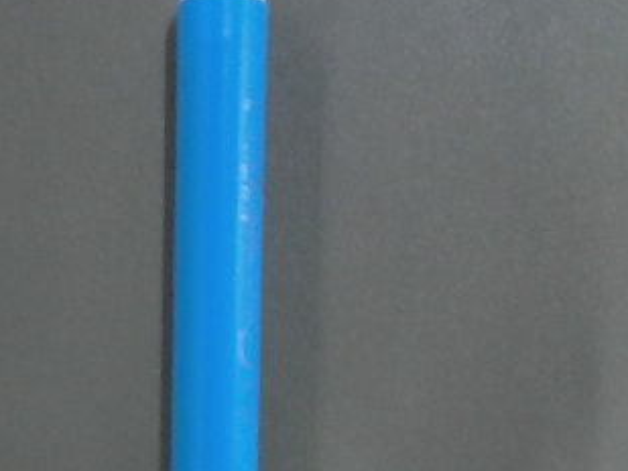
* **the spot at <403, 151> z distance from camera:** 0.175 metres
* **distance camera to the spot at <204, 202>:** 0.159 metres
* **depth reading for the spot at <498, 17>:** 0.177 metres
